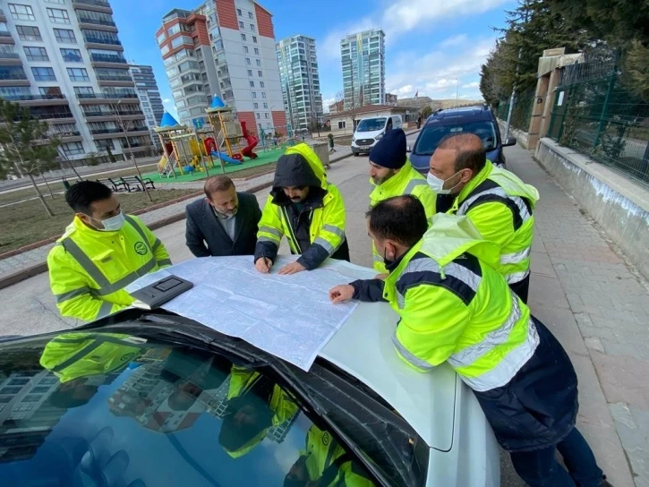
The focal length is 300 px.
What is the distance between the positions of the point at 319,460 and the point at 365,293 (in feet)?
2.41

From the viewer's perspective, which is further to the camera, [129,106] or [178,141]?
[129,106]

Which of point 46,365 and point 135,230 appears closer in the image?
point 46,365

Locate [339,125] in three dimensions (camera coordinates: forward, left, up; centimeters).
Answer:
(5065, -255, 1978)

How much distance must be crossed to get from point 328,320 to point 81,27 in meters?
65.1

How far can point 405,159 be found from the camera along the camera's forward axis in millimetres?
2434

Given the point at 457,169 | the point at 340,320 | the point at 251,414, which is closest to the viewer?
the point at 251,414

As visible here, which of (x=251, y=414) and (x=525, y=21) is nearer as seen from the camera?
(x=251, y=414)

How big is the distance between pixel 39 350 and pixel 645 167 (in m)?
5.84

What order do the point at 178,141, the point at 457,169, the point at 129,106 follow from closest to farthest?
the point at 457,169
the point at 178,141
the point at 129,106

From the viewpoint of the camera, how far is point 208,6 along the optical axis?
166 ft

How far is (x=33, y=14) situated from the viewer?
133 ft

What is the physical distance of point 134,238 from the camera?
2.21m

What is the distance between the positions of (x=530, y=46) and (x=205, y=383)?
670 inches

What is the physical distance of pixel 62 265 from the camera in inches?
71.5

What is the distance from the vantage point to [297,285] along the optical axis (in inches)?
67.0

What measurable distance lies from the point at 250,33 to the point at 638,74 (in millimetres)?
63577

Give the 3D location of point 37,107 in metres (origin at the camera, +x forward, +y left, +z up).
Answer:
(41.15, 39.26, 18.54)

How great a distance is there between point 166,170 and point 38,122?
23.3 ft

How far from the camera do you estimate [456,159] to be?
76.7 inches

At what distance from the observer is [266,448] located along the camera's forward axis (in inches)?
36.7

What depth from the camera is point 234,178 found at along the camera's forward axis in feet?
43.1

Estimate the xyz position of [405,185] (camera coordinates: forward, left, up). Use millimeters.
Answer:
(2339, -624, 448)
